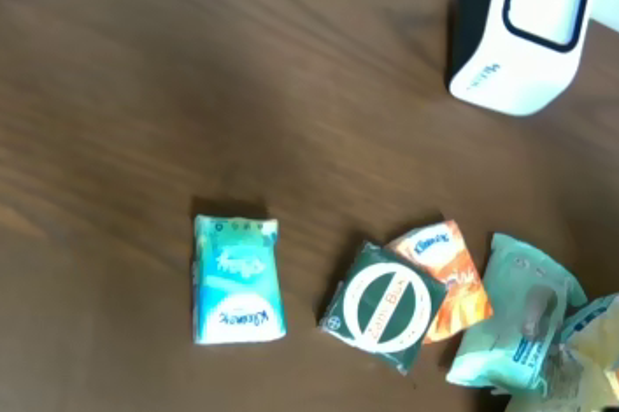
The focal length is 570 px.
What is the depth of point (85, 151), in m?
0.351
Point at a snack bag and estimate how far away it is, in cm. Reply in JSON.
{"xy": [581, 398], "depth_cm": 36.6}
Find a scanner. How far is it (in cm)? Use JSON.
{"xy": [521, 20], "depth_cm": 41.6}
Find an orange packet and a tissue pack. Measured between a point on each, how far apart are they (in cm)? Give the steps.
Orange packet: at (451, 274), depth ≈ 38.8 cm
Tissue pack: at (237, 279), depth ≈ 33.1 cm
Gap across the image ≈ 14.0 cm
Depth gap = 38.8 - 33.1 = 5.7 cm
Distance = sqrt(gap across the image^2 + depth gap^2) = sqrt(14.0^2 + 5.7^2) = 15.1 cm
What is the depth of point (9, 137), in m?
0.338
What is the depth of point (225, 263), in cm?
33.2
